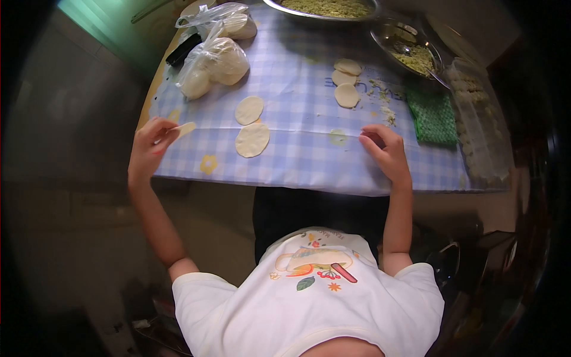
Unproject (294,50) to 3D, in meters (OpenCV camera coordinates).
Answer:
(0.028, -0.262, 0.328)

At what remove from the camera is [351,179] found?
28.6 cm

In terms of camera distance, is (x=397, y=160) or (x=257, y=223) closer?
(x=397, y=160)

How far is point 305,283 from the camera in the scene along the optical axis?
20.5 centimetres

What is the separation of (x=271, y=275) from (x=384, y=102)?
368 mm

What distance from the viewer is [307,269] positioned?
24.8cm

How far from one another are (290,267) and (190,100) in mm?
381

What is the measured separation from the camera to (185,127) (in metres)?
0.248

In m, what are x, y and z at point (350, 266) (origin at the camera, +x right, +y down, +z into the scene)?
(0.105, 0.142, 0.237)

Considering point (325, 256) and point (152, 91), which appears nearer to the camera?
point (325, 256)

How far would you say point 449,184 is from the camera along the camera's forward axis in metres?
0.266

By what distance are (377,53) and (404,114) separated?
15.8 centimetres

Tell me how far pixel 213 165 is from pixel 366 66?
37.1 centimetres

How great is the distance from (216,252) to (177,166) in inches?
42.94

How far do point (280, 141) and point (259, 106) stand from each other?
0.260 ft

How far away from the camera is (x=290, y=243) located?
32.0 centimetres

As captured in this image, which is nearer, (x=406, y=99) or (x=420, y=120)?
(x=420, y=120)

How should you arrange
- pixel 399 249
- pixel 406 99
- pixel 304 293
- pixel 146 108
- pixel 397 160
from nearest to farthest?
pixel 304 293, pixel 397 160, pixel 399 249, pixel 406 99, pixel 146 108

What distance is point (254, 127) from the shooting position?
12.32 inches

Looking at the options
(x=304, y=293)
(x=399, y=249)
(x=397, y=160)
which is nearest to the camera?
(x=304, y=293)

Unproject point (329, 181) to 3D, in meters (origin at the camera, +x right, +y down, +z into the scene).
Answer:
(0.078, 0.013, 0.290)

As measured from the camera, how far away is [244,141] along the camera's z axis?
312 mm

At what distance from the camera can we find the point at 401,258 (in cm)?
26.1
